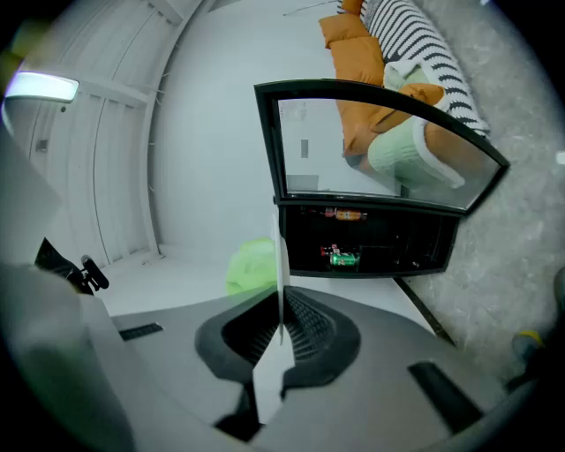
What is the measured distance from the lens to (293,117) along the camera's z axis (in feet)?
0.920

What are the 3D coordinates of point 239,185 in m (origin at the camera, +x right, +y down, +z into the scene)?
(-0.368, -0.320, 1.067)

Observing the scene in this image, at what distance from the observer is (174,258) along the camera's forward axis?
4.391ft

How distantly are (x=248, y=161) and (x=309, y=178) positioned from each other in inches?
30.51

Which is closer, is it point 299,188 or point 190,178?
point 299,188

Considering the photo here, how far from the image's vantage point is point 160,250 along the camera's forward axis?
1.400 meters

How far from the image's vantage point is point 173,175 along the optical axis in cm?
113.2

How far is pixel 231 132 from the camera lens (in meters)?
0.974

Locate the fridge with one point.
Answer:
[371, 248]

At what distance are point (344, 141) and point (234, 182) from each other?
0.957m

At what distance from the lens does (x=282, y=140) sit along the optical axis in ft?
1.097

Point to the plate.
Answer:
(281, 257)

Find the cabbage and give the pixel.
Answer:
(249, 264)

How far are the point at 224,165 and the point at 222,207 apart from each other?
0.374 metres

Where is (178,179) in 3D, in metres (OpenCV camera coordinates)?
(-1.084, -0.458, 1.135)

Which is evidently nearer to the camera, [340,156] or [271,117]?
[271,117]

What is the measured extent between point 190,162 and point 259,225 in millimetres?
931

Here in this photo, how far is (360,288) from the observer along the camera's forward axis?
90.8 cm

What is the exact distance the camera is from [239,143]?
988 millimetres

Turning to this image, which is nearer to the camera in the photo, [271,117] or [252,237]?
[271,117]
